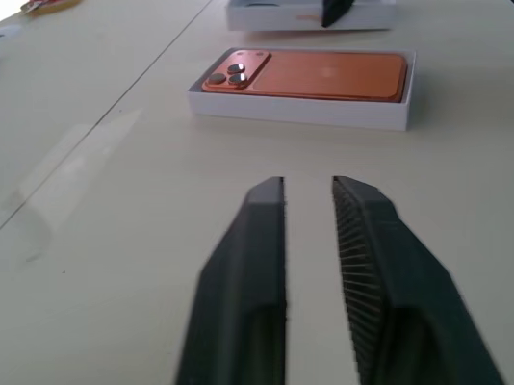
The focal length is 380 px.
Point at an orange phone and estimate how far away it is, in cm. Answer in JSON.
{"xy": [354, 84], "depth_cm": 28.3}
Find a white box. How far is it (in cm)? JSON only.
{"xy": [296, 12], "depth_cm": 41.0}
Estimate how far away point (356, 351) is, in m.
0.07
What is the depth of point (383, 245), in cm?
6.7
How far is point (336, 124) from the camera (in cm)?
28.2
